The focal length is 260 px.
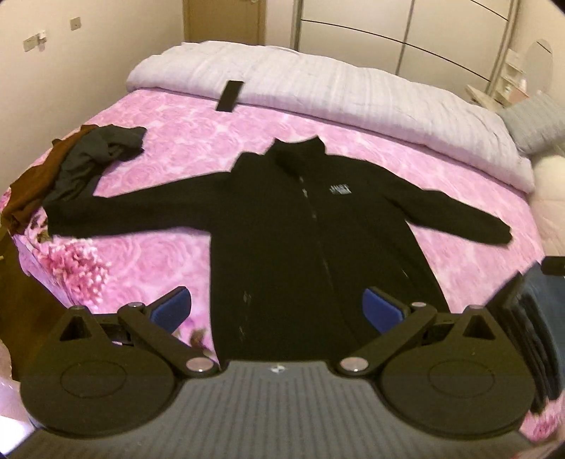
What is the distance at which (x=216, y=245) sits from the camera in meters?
0.564

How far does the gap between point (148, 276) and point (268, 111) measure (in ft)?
2.586

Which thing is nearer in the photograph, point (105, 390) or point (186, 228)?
point (105, 390)

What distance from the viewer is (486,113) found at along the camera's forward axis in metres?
0.916

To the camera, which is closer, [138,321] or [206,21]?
[138,321]

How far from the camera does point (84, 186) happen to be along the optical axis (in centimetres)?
63.6

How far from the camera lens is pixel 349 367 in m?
0.061

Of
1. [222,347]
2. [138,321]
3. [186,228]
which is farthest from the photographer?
[186,228]

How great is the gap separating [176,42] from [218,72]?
5.785 ft

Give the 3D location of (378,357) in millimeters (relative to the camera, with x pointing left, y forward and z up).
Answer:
(-28, 64, -36)

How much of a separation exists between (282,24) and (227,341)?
2.446 metres

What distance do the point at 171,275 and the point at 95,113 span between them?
196.0 centimetres

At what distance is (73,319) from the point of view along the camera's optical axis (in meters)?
0.071

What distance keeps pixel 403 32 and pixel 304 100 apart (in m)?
1.543

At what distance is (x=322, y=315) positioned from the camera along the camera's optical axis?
47.3cm

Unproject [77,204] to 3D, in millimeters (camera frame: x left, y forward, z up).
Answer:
(535, 548, 67)

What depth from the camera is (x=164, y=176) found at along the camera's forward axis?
71.1 centimetres

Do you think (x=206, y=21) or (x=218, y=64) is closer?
(x=218, y=64)

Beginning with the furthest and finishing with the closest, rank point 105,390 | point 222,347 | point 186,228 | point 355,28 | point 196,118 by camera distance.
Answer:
point 355,28, point 196,118, point 186,228, point 222,347, point 105,390

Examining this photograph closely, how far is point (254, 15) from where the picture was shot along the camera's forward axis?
1.795 m

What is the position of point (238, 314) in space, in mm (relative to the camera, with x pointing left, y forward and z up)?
(74, 466, -158)

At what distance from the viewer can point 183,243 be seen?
561 millimetres

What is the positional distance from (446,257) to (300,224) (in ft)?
1.302
